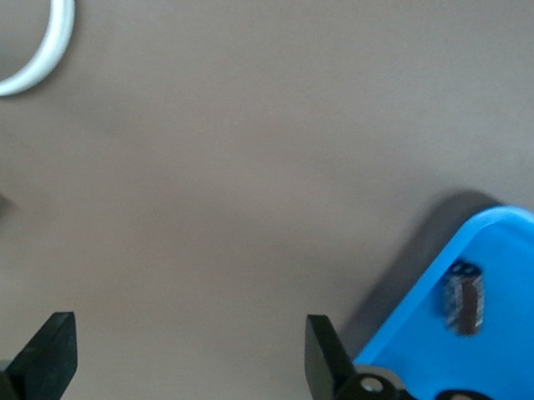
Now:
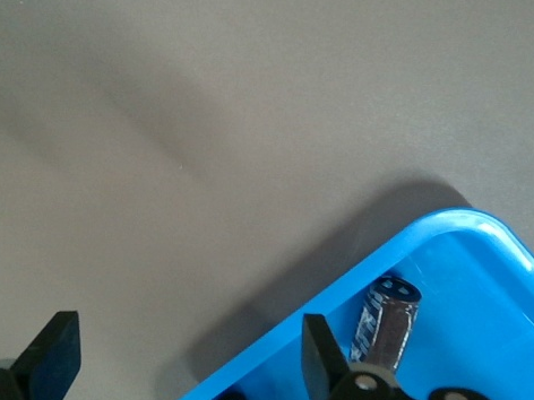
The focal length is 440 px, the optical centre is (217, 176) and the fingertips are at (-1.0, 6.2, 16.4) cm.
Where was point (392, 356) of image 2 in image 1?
[473, 317]
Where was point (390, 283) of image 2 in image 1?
[459, 266]
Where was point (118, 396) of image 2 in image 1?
[285, 397]
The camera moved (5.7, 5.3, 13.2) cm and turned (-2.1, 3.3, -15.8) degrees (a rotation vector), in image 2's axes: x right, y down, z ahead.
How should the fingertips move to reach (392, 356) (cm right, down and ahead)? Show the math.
In image 1: (473, 317)
Lens distortion: small
With the camera's turn undone = (473, 317) rotated by (2.1, -3.3, 15.8) degrees = (394, 354)
Shift in x = 394 - 392 = 2 px, too small to triangulate
Depth: about 26.1 cm
Right of the camera: about 10.5 cm
Down from the camera: about 10.8 cm
Offset = (right, down, depth) - fingertips = (10.5, 10.8, 26.1) - (-1.0, 6.2, 16.4) = (11.5, 4.6, 9.7) cm
Is that point where the fingertips would close? no
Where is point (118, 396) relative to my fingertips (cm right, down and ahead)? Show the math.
In image 1: (285, 397)
Lens distortion: small
With the camera's turn undone = (285, 397) rotated by (2.1, -3.3, 15.8) degrees = (200, 383)
Shift in x = 200 - 118 = 82 px
Pixels from centre = 200 - 217 = -17 px
Depth = (focal length * move right - pixels from centre * move ahead) / shift = (440 * 5.7 - (-17) * 13.2) / 82 = (2508 - (-224.4)) / 82 = 2732.4 / 82 = 33.3 cm
Right of the camera: about -7.6 cm
Down from the camera: about 16.8 cm
Offset = (right, down, depth) - fingertips = (-7.6, 16.8, 33.3) - (-1.0, 6.2, 16.4) = (-6.6, 10.6, 16.9) cm
Is that point where the fingertips would close? no
